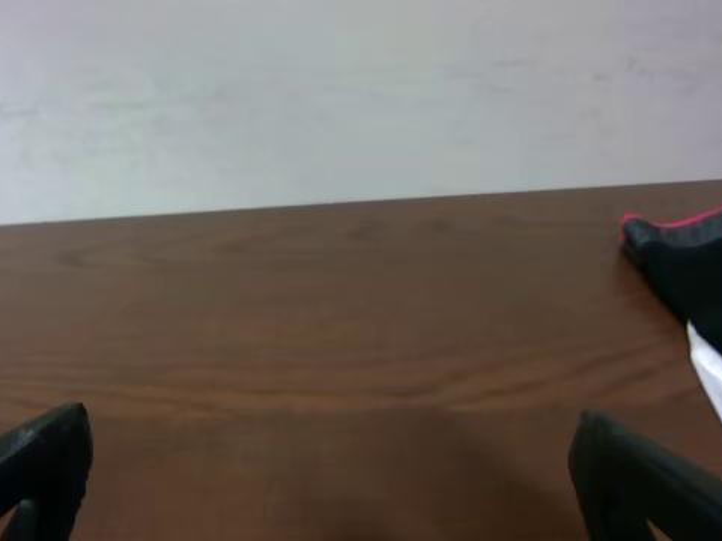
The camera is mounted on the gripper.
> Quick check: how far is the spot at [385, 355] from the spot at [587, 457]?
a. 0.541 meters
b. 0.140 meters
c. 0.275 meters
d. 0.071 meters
c
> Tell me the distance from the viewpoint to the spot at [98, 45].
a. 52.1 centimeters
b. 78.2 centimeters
a
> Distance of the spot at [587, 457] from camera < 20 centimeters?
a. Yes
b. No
a
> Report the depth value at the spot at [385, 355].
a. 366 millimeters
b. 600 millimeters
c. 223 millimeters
a
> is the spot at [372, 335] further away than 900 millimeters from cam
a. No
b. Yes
a
